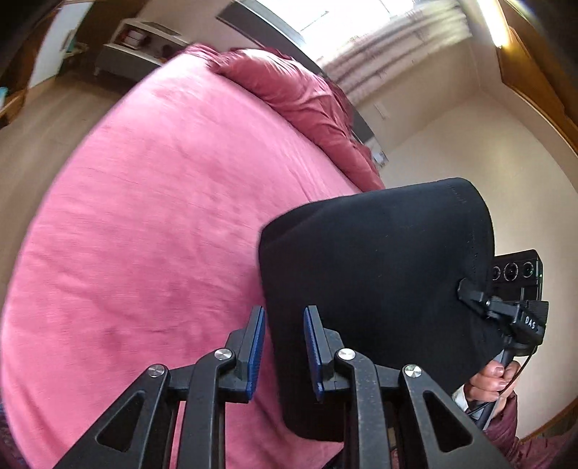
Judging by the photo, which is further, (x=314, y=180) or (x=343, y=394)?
(x=314, y=180)

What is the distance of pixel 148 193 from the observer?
0.226 meters

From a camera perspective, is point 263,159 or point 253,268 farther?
point 263,159

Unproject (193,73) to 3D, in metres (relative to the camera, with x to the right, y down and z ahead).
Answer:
(-0.315, -0.608, 0.529)

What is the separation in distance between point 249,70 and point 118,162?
0.855m

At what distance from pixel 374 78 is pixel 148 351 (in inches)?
89.40

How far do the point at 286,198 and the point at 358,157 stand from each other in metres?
1.064

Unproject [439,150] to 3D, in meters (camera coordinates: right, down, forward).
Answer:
(1.743, -1.119, 1.857)

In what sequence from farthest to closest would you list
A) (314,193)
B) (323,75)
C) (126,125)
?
(323,75)
(314,193)
(126,125)

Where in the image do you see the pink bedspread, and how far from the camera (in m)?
(144, 216), 0.208 m

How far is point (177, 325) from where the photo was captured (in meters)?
0.180

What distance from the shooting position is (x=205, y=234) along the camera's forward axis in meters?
0.266

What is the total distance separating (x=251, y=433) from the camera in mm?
166

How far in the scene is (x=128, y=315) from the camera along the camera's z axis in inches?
5.86

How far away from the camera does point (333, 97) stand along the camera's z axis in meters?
1.164

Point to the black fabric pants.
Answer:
[375,288]

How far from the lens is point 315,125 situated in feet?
3.422

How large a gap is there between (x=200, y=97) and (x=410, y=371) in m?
0.665

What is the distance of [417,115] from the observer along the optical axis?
189.4 cm
